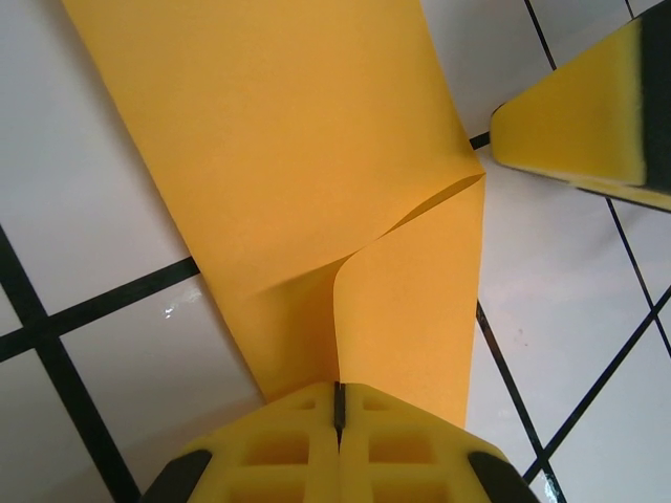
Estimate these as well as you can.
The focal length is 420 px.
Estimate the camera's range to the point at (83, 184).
About 8.0 centimeters.
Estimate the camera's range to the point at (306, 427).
About 7.1 centimeters.
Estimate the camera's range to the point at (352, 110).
About 11.5 centimeters.
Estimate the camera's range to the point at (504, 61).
About 15.8 centimeters.
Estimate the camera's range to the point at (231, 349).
About 8.9 centimeters.
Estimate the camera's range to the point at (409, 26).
About 13.2 centimeters.
